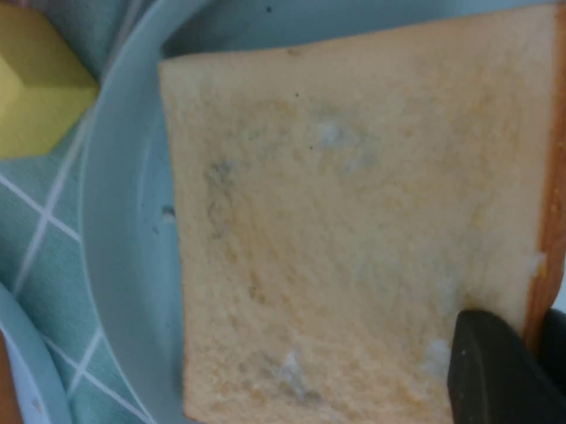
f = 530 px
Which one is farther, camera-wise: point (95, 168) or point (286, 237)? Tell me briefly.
Point (95, 168) lies farther out.

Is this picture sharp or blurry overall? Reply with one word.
Blurry

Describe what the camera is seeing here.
A close-up view shows what looks like a slice of bread with greyish patches over a pale round dish. The surface below is blue-green with light crossing lines, with a yellow block at the upper left and part of another pale round dish at the lower left. Dark gripper fingers reach in at the lower right.

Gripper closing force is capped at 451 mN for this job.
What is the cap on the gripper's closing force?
451 mN

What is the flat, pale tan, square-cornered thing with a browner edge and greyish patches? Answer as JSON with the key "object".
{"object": "slice of bread"}

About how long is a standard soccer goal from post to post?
A standard soccer goal is about 7.32 metres wide between the posts.

